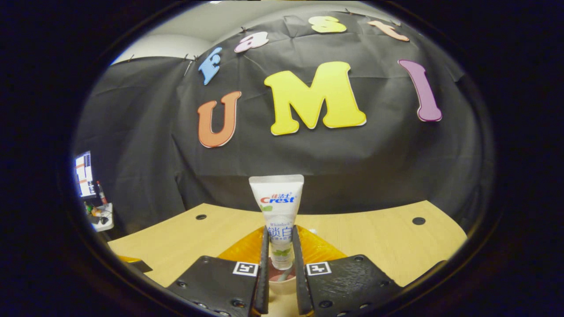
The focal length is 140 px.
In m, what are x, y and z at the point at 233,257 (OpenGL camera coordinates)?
(-0.035, -0.077, -0.073)

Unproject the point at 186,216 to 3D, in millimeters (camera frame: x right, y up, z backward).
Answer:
(-460, -294, -502)

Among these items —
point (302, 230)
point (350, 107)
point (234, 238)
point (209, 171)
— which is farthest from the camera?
point (209, 171)

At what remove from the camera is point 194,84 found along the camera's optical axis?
816mm

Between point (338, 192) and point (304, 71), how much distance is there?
58.0cm

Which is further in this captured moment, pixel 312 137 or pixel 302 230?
pixel 312 137

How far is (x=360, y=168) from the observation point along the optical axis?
1.457 feet

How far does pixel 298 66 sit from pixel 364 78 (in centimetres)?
29.4

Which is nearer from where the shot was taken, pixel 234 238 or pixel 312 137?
pixel 234 238

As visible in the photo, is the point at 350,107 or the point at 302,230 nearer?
the point at 302,230

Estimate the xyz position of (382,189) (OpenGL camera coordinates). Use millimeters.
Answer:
(372, -120, -422)

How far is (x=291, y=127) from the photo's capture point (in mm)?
544

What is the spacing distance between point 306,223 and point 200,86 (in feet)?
3.941

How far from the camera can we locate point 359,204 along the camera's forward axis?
0.465 metres

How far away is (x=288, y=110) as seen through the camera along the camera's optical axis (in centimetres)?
54.0

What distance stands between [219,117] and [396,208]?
1.000m

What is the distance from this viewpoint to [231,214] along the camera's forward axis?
55.2 cm

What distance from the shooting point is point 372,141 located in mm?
414

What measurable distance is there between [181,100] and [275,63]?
2.997 ft

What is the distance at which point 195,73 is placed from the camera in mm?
813

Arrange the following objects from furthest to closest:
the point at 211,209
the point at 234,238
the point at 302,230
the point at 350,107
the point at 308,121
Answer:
the point at 211,209, the point at 308,121, the point at 350,107, the point at 234,238, the point at 302,230

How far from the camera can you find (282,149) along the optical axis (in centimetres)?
55.8

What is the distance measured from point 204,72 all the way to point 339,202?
1.353 metres
